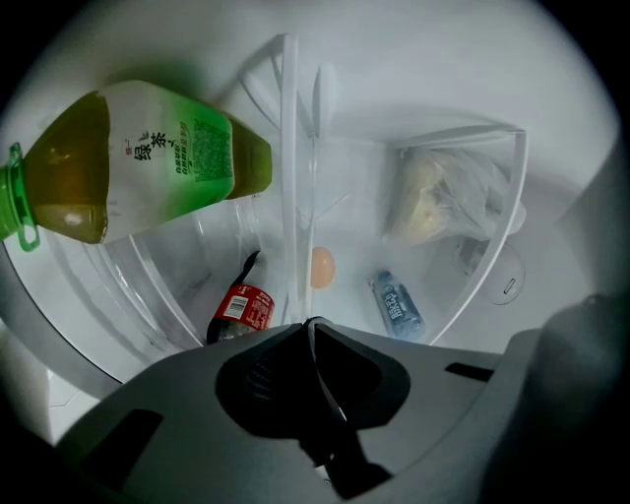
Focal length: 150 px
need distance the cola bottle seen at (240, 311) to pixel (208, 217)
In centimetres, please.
Approximately 27.8 centimetres
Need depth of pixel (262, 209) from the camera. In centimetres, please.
Approximately 35.8 centimetres
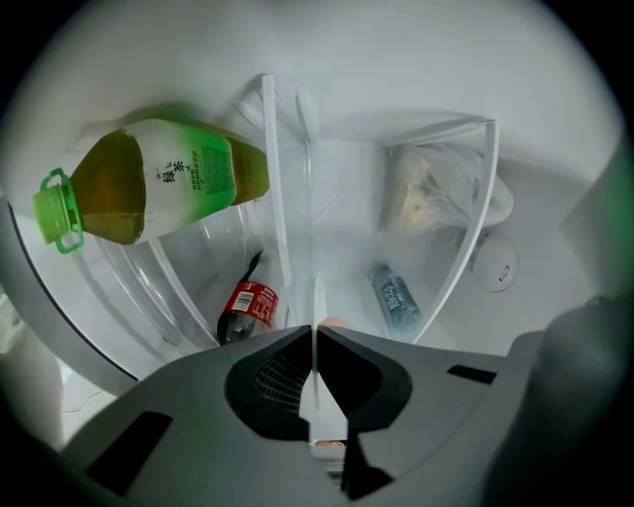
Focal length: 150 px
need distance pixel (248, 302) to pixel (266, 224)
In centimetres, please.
Approximately 22.5 centimetres
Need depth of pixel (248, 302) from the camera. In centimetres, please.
Approximately 26.7 centimetres
